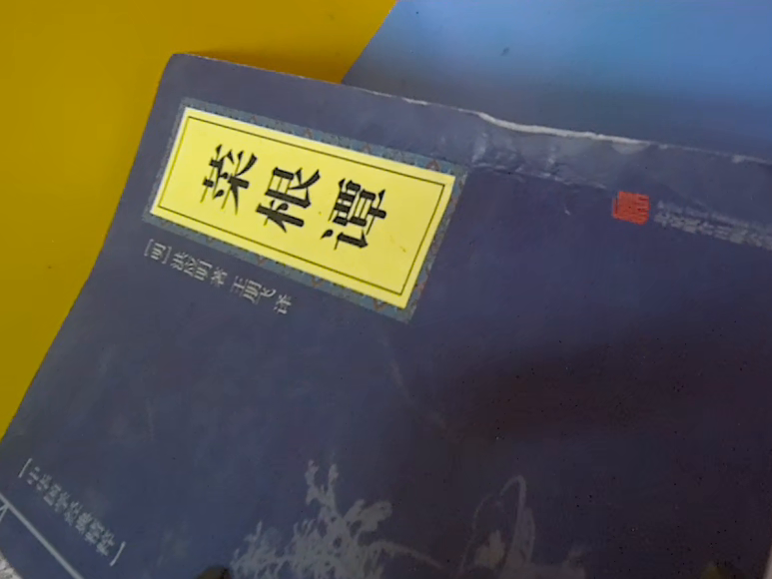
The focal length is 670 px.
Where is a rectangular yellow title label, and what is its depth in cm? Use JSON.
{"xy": [336, 212], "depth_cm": 15.5}
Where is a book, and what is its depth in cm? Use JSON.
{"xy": [442, 370], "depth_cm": 13.0}
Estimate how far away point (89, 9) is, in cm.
18.1
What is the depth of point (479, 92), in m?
0.221
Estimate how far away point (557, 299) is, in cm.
12.5
